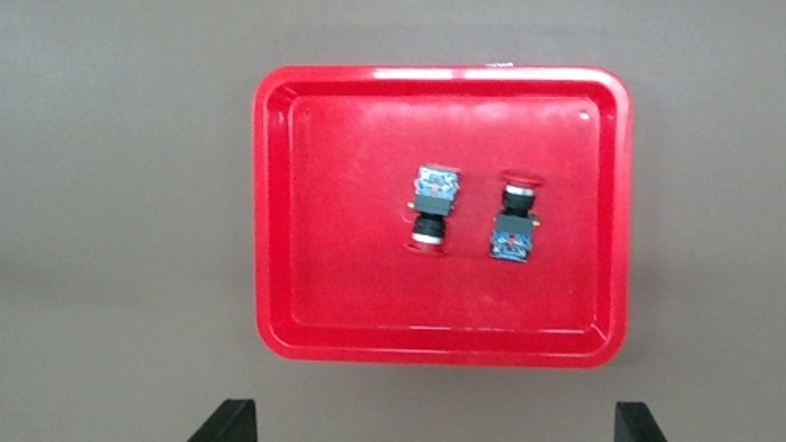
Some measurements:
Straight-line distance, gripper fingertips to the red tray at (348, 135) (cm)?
That's about 42.7 centimeters.
